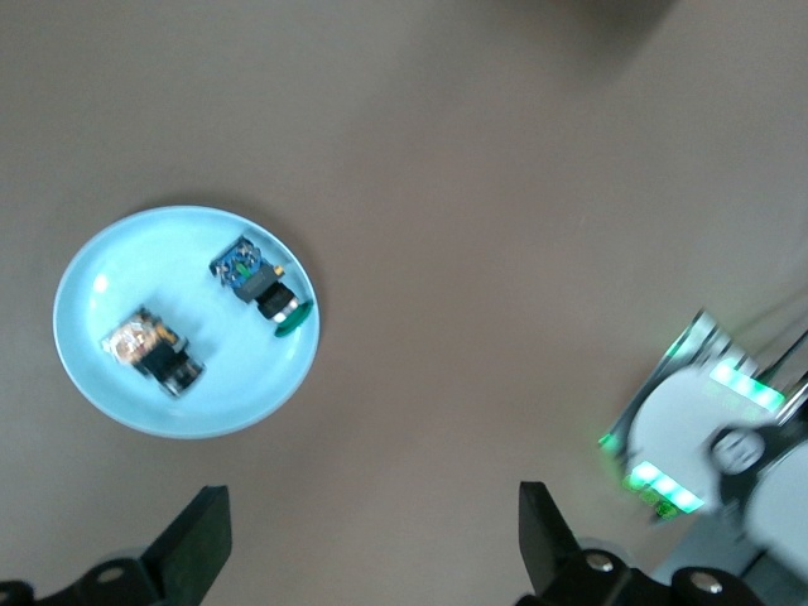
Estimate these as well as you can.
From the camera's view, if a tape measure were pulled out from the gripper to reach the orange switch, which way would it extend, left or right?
Left

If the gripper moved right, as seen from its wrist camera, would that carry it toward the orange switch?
No

